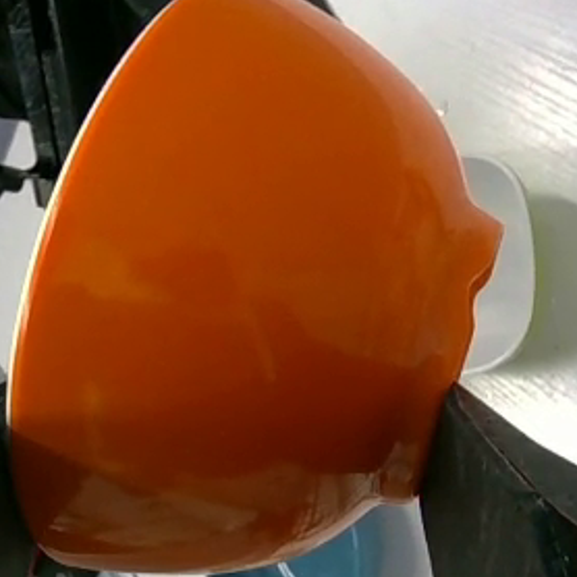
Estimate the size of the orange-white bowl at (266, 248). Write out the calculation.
Actual size ≈ 9.1 cm
Edge pixels: (155, 569), (347, 29)
Size in the image = √((347 − 155)² + (569 − 29)²) = 573 px
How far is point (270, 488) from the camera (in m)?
0.120
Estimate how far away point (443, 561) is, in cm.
12.1
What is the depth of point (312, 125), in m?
0.119
